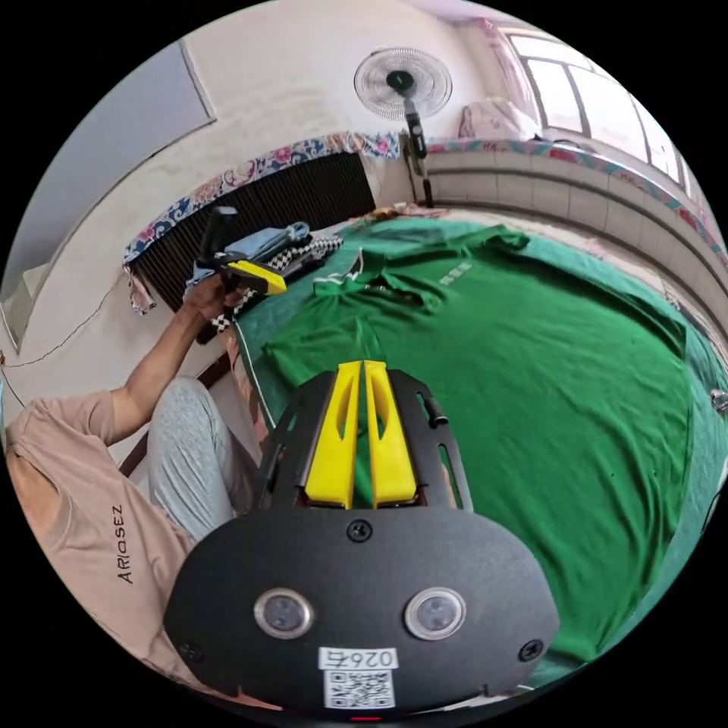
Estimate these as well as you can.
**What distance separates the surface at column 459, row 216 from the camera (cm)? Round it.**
68

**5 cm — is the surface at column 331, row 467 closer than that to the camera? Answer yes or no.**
No

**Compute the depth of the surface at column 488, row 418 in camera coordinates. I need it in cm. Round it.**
22

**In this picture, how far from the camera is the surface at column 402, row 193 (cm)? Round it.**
131

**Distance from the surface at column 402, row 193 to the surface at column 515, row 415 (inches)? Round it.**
69

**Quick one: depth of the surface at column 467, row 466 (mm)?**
197

